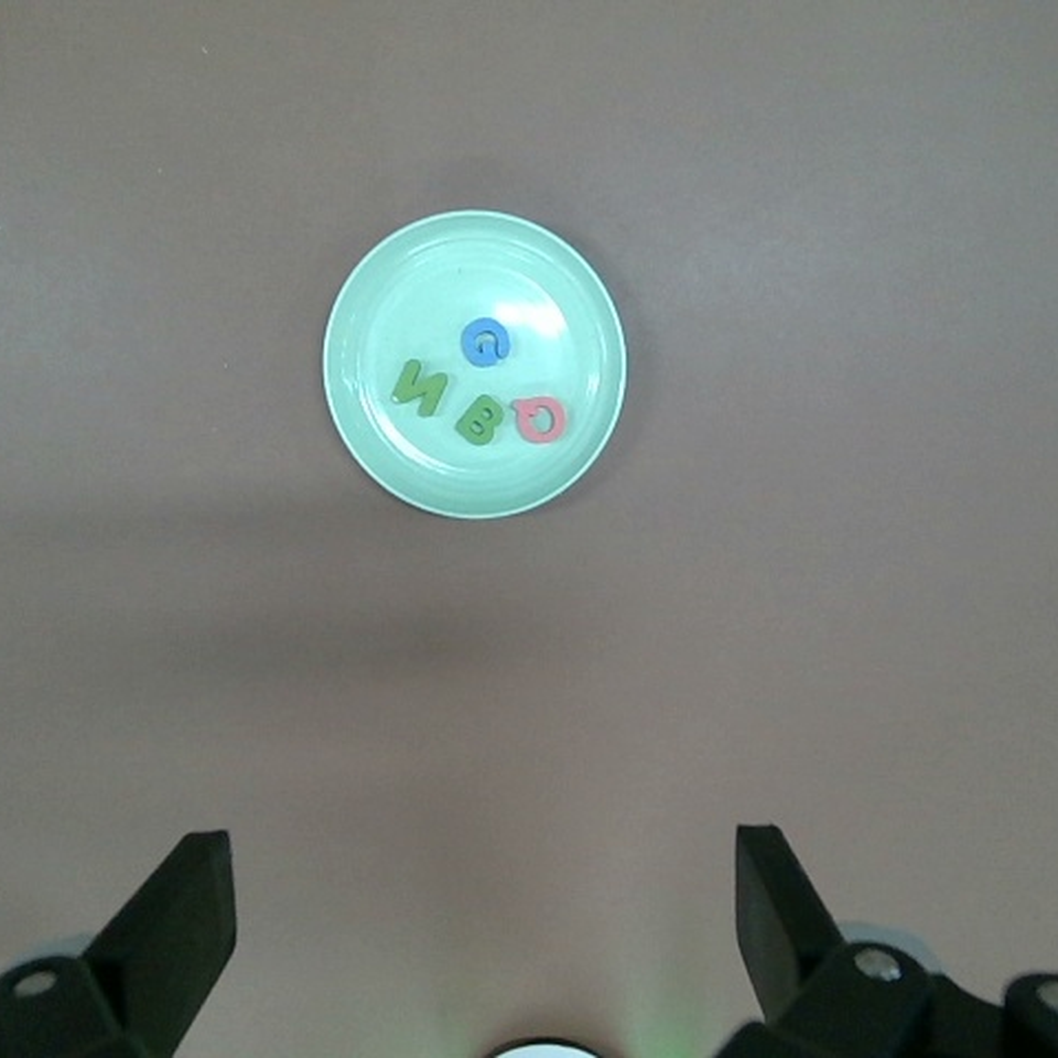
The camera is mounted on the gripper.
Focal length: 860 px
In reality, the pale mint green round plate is 19.7 cm wide.
